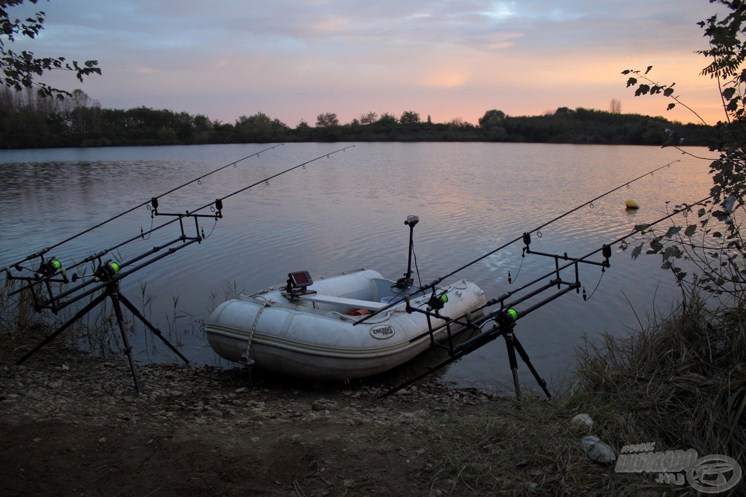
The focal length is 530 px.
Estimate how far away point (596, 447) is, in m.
3.232
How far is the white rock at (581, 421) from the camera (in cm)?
355.9
